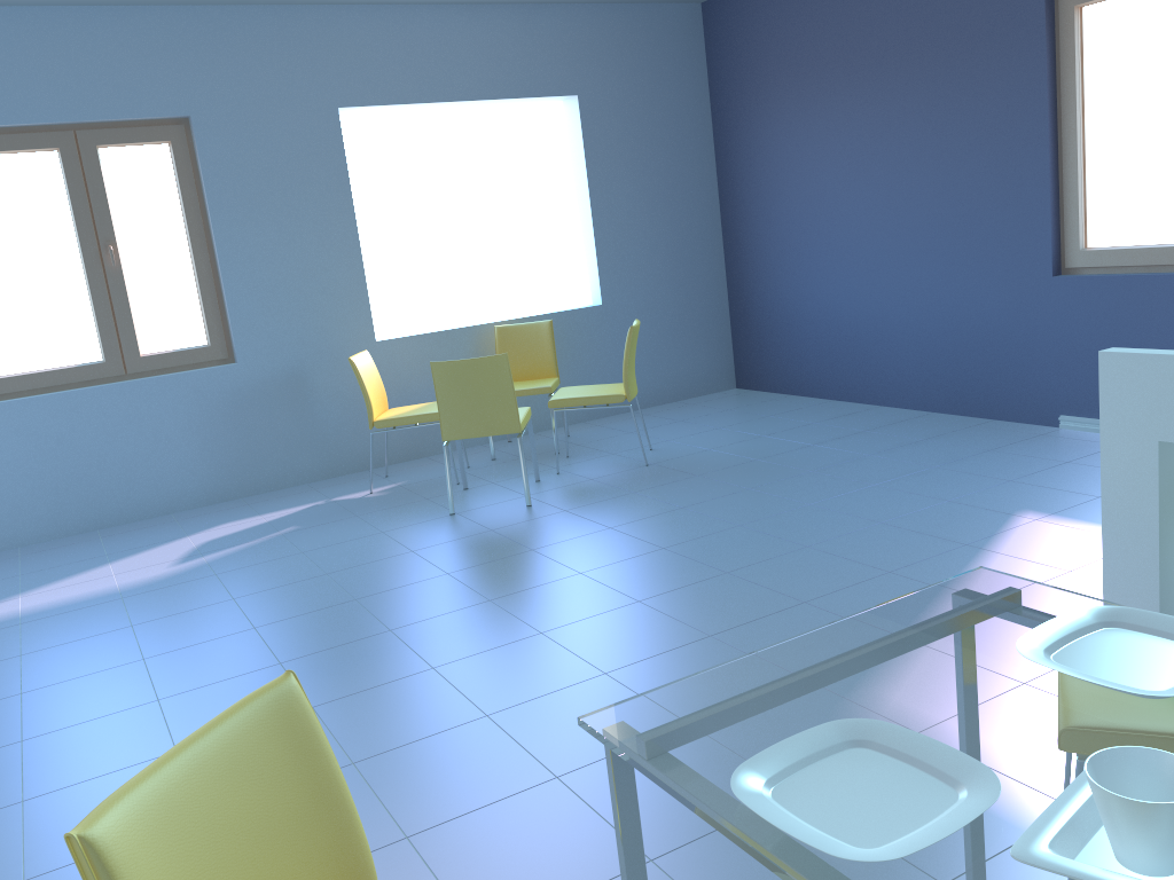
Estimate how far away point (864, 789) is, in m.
1.003
